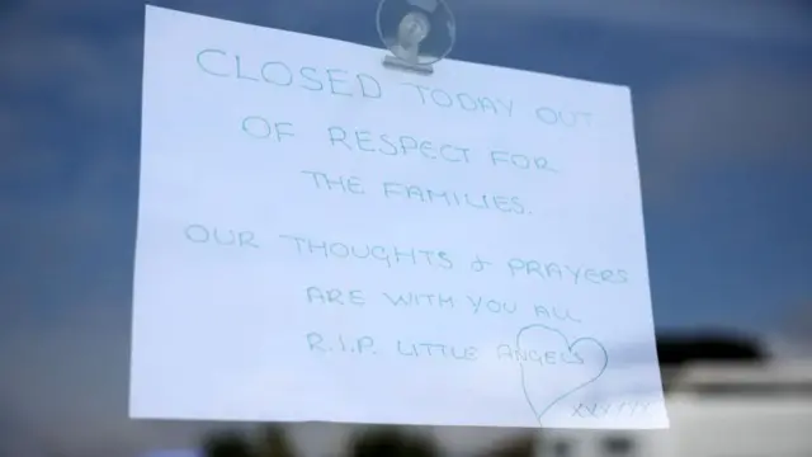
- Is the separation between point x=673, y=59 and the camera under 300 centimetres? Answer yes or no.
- Yes.
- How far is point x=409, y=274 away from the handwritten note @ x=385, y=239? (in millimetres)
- Somewhere around 25 millimetres.
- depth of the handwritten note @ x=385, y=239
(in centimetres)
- It's 108.2 centimetres away.
